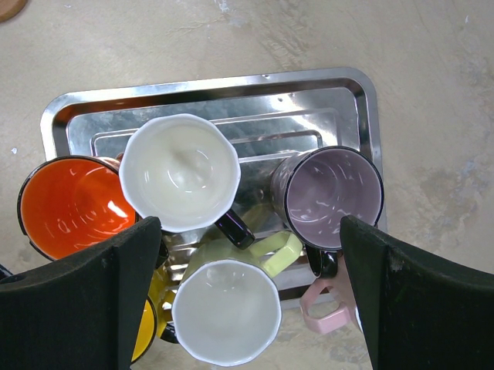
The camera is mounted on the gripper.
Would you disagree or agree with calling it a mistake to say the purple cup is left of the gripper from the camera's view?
Agree.
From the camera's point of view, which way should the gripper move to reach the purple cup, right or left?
Right.
